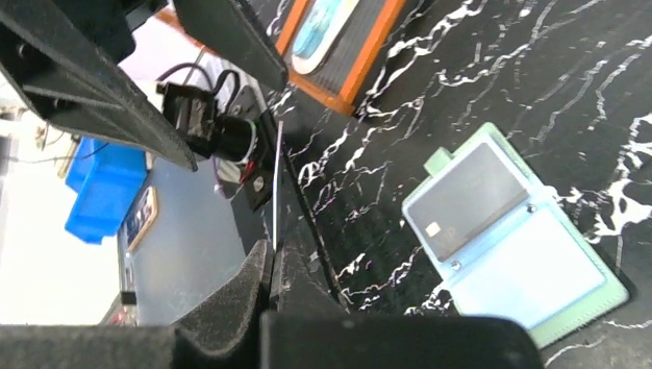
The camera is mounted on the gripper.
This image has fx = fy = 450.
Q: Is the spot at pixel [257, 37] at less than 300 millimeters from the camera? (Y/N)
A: Y.
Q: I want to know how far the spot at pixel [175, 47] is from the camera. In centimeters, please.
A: 82.8 centimeters.
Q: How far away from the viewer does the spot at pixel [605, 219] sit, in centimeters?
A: 29.3 centimeters.
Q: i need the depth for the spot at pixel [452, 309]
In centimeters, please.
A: 35.6 centimeters.
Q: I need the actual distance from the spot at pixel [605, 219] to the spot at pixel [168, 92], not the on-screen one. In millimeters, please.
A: 448 millimeters.
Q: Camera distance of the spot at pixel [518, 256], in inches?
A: 12.5 inches.
